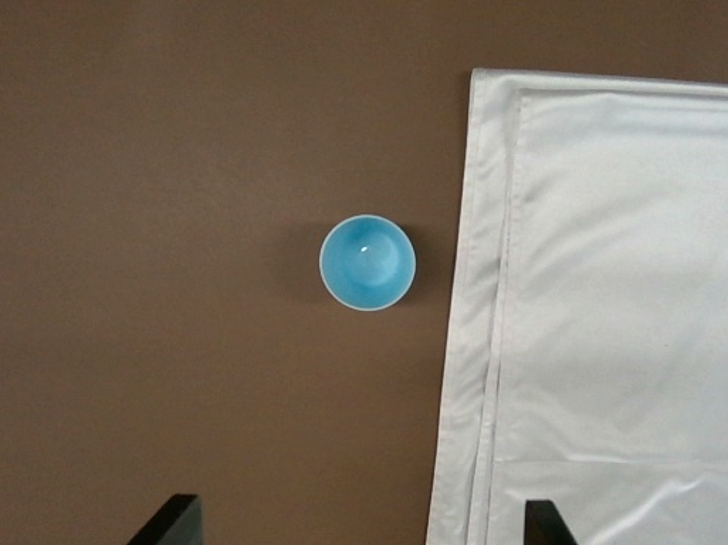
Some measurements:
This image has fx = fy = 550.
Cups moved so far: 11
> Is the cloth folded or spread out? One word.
Folded
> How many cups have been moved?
11 cups have been moved so far.
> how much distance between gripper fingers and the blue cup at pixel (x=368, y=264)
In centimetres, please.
Approx. 37.1 centimeters.
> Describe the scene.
A small round blue vessel with a pale rim sits on a plain brown surface. To its right lies a folded, satiny white cloth. Two dark gripper fingers show at the bottom edge.
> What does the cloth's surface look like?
It is smooth and shiny with soft creases and stitched edges.
